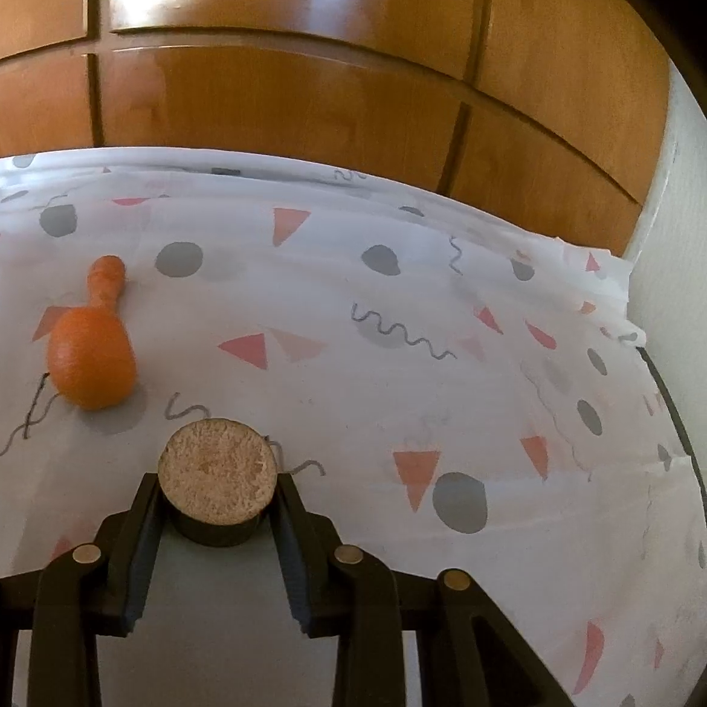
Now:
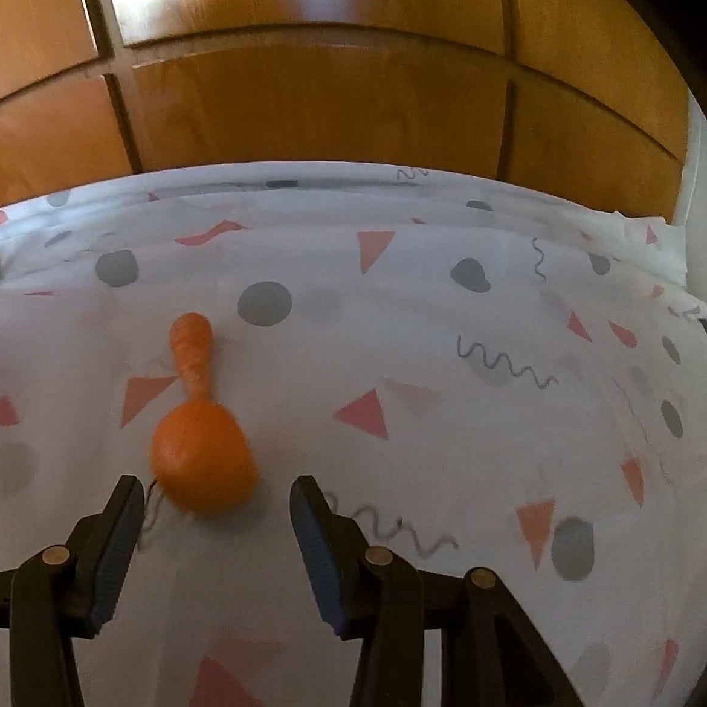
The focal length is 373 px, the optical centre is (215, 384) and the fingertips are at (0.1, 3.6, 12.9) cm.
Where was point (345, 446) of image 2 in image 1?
[224, 371]
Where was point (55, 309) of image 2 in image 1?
out of view
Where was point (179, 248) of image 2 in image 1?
[114, 206]
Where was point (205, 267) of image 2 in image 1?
[133, 224]
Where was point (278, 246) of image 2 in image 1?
[201, 213]
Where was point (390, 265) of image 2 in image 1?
[302, 241]
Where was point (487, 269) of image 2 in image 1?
[400, 257]
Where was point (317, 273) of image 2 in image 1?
[232, 240]
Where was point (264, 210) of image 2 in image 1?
[200, 188]
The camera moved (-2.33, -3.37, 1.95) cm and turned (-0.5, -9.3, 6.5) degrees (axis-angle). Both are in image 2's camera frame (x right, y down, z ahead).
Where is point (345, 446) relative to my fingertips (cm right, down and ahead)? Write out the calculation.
Match in image 1: (224, 371)
Lens distortion: small
Corrected for the turn = (224, 371) rotated by (0.5, 9.3, -6.5) degrees = (283, 363)
Shift in y = 363 - 446 = -83 px
Pixels from centre = 363 - 384 = -21 px
Depth = (focal length × move down - pixels from centre × move ahead) / shift = (373 × (-3.37) - (-21) × 1.95) / (-83) = (-1257.01 - (-40.95)) / (-83) = -1216.06 / (-83) = 14.7 cm
Right of the camera ≈ 5.4 cm
Down from the camera ≈ 2.6 cm
From the fingertips = (right, down, depth) - fingertips = (5.4, 2.6, 14.7) - (0.1, 3.6, 12.9) = (5.3, -1.0, 1.8) cm
Between the fingers? no
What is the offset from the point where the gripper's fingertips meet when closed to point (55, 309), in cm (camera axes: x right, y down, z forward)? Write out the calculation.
Match in image 1: out of view, so can't triangulate
Estimated depth ≈ 22.4 cm
Right of the camera ≈ -10.4 cm
Down from the camera ≈ -4.9 cm
From the fingertips = (right, down, depth) - fingertips = (-10.4, -4.9, 22.4) - (0.1, 3.6, 12.9) = (-10.5, -8.5, 9.5) cm
Between the fingers? no
